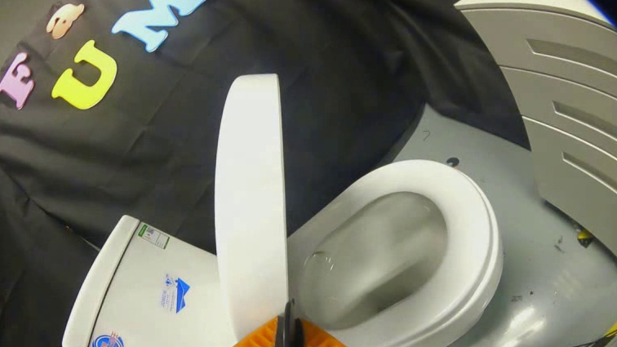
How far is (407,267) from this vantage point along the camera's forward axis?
1.535 ft

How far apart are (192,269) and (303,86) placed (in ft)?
3.124

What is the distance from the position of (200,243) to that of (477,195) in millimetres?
1219

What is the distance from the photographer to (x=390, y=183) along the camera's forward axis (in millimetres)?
432

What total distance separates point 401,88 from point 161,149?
1.215 metres

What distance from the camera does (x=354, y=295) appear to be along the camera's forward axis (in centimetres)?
49.5

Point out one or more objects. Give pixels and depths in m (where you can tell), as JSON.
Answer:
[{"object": "grey ribbed panel", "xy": [596, 141]}, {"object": "seat", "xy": [472, 246], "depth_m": 0.248}, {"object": "open bowl", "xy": [376, 255], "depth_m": 0.507}, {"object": "grey floor", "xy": [523, 313]}, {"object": "white tank", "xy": [146, 295], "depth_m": 0.331}, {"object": "lid", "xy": [251, 205]}]

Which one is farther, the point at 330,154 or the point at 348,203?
the point at 330,154

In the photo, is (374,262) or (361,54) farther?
(361,54)

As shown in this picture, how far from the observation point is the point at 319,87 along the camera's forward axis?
1.129 metres

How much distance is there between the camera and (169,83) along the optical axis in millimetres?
946

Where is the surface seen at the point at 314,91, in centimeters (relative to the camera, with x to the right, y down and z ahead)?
(3.1, -42.0, 112.7)

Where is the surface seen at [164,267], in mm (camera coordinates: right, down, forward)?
(-271, 197, 411)

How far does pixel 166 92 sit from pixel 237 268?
3.612 feet

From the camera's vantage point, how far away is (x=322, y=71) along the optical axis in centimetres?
110.9

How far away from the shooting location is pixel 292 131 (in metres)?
1.147

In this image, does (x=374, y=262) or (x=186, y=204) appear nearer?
(x=374, y=262)

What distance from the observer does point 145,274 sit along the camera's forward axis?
1.204 feet
